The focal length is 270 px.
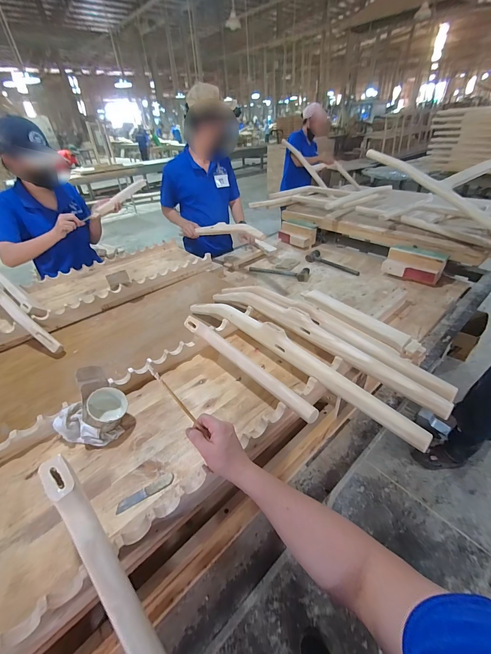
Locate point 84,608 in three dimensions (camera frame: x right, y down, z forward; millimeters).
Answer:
(-230, 403, 393)

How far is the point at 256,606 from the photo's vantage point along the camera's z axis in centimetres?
100.9

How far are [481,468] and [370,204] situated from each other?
159.4cm

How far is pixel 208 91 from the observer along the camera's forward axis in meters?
1.30

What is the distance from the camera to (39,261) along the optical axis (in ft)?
4.07

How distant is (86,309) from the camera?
100.1 cm

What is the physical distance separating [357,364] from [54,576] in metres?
0.66

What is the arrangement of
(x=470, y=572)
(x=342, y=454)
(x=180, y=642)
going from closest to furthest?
1. (x=180, y=642)
2. (x=342, y=454)
3. (x=470, y=572)

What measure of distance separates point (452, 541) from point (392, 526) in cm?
22.2

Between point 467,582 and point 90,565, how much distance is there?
1400mm

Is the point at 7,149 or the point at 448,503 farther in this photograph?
the point at 448,503

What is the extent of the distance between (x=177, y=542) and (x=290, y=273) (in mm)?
1227

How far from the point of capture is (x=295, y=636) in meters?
0.94

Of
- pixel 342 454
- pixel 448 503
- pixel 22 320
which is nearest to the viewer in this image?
pixel 342 454

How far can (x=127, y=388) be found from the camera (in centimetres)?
66.6

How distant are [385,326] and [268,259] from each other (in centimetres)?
100.5

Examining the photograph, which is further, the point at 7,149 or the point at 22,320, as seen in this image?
the point at 7,149

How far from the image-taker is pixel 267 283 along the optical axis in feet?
4.64

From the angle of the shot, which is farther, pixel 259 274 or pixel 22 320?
pixel 259 274

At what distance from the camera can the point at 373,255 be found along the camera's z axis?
166.6 cm

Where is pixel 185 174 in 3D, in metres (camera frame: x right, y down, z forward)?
(-0.338, -0.860, 1.547)

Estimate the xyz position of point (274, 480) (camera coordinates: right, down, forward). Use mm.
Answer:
(44, 231, 415)

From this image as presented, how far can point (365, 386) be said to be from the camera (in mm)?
859
